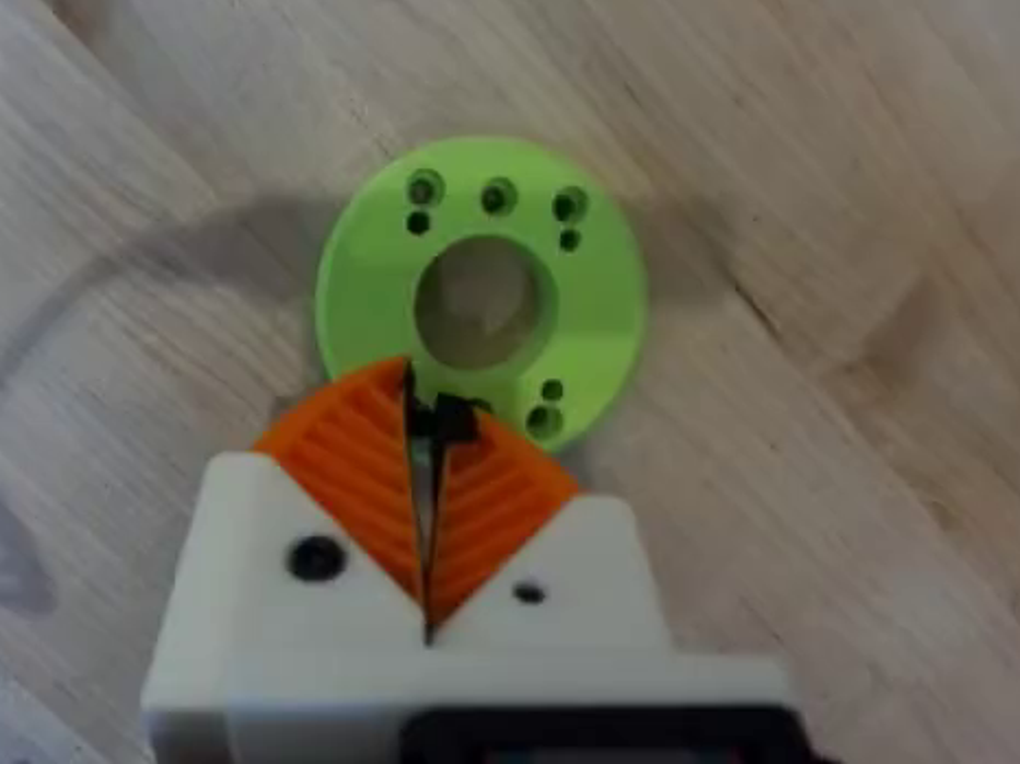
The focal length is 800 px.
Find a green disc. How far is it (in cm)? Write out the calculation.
Position in the image: (473, 187)
Edges: (335, 227), (644, 332)
Span in the image = √((644 - 335)² + (332 - 227)²) = 326 px
Actual span ≈ 8.7 cm
Depth = focal length × actual span / span in the image = 800 × 8.7 / 326 = 21.3 cm
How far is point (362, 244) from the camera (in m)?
0.212
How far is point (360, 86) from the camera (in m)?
0.216
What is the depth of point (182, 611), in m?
0.130
